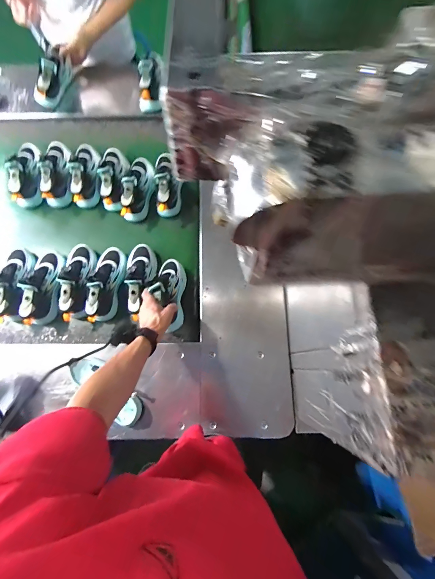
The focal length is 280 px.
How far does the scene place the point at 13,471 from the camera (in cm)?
21.1

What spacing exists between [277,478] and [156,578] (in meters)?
1.501

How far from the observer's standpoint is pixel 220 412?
0.743 m

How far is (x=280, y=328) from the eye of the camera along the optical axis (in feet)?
2.575

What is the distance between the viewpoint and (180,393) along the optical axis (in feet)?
2.465

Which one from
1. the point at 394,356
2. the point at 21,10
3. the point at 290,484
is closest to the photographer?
the point at 394,356

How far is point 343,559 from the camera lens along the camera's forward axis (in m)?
0.987

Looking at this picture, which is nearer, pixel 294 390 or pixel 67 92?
pixel 294 390

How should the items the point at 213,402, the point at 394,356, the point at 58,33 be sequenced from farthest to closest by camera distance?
the point at 58,33 > the point at 213,402 > the point at 394,356

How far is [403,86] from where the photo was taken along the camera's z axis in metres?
0.184

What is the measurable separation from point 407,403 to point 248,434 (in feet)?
1.497

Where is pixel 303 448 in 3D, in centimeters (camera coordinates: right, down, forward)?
(44.1, 82.6, 149.1)

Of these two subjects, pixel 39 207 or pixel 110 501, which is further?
pixel 39 207

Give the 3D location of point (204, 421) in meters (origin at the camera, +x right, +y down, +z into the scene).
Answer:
(-0.036, 0.343, 0.736)

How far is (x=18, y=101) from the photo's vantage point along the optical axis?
95.3 centimetres

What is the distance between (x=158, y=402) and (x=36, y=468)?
0.537 meters

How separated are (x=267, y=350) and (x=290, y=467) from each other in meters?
1.036

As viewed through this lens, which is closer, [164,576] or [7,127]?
[164,576]

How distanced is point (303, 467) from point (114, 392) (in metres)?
1.391

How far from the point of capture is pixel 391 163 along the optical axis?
188mm

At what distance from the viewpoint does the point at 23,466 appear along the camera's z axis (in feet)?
0.725

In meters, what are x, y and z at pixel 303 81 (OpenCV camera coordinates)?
(0.059, -0.144, 0.195)

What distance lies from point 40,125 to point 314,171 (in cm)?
119.2
